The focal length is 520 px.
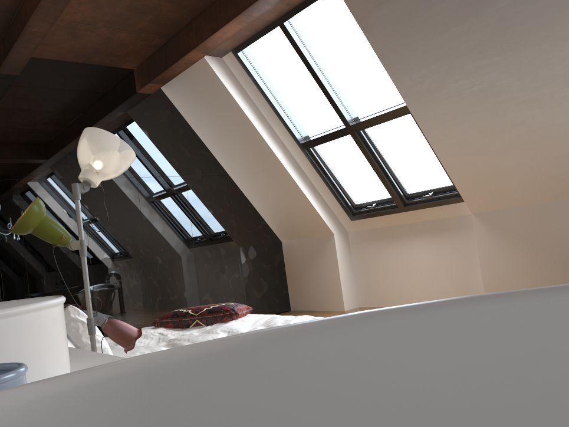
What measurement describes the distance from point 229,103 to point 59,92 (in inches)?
75.0

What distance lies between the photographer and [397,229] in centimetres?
633

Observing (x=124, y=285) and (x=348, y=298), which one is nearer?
(x=124, y=285)

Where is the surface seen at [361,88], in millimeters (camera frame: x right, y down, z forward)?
(781, -1276, 5321)

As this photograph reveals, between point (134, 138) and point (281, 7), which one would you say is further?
point (134, 138)

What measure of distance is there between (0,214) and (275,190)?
318 cm

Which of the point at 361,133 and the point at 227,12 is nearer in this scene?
the point at 227,12

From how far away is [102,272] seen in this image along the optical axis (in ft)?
19.5

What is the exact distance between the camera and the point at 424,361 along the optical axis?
8.2 inches

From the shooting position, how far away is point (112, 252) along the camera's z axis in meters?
6.04

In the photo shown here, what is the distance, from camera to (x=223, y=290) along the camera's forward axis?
22.7 ft

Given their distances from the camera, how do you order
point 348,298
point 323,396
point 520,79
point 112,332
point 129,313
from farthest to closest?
point 348,298 > point 129,313 > point 520,79 > point 112,332 > point 323,396

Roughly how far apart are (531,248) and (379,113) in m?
1.95

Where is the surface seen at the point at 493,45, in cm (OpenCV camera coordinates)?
(160, -129, 401)

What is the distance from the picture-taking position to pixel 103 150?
233 centimetres

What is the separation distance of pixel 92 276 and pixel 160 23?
9.29 ft

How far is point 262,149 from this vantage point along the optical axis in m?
6.43

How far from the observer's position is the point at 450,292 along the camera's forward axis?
5.82 meters

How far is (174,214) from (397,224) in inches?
109

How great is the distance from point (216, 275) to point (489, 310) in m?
6.78

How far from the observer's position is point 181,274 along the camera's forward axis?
655 cm

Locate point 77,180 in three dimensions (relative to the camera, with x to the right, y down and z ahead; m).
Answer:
(-2.33, -0.38, 5.90)

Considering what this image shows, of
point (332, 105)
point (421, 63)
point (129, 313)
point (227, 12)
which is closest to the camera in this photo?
point (421, 63)
